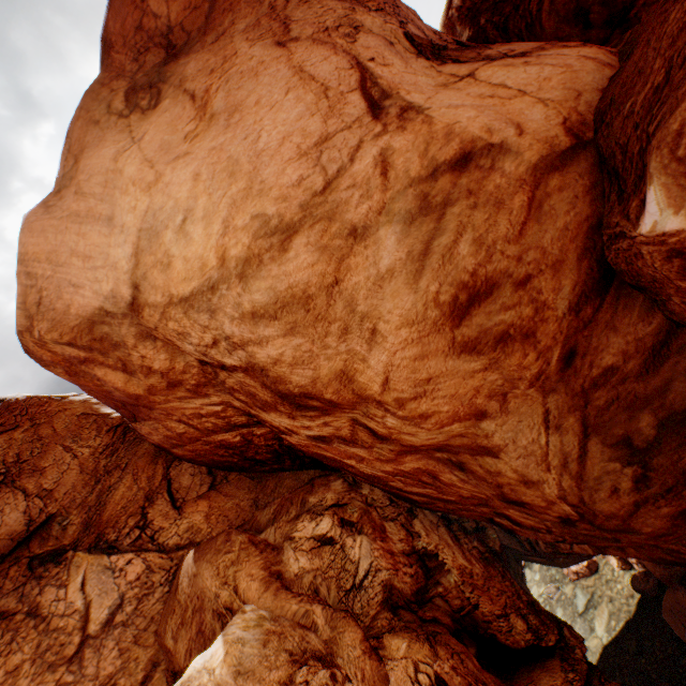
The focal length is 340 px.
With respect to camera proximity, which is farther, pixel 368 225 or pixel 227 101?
pixel 227 101

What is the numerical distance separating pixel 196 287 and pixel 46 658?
504 inches

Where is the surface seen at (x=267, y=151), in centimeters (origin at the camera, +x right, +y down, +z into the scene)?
(-163, -412, 738)

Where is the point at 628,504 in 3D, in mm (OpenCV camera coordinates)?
(6461, 3649, 7758)

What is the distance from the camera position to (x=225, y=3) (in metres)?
9.62

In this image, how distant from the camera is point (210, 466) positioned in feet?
56.5

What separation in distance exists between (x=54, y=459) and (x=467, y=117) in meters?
21.7

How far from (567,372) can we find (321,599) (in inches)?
349

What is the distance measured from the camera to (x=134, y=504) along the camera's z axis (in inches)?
600

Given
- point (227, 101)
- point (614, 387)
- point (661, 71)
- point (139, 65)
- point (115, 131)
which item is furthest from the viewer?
point (139, 65)

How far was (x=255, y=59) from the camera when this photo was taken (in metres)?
8.45

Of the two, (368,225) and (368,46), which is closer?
(368,225)

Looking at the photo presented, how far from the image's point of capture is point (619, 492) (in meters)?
7.68

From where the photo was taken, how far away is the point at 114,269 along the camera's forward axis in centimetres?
835

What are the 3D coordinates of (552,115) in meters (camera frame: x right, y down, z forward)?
(4.41, -4.79, 7.21)

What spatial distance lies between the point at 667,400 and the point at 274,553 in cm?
1150

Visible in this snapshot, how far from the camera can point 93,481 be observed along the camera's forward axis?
16.0m

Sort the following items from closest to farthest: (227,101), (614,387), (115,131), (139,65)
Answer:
(614,387)
(227,101)
(115,131)
(139,65)

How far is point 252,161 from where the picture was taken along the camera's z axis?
24.1ft

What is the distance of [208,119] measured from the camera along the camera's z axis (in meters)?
8.14

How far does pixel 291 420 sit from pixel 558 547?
11804 mm

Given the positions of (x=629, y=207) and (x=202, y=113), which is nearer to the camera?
(x=629, y=207)

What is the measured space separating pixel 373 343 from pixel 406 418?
6.55 ft
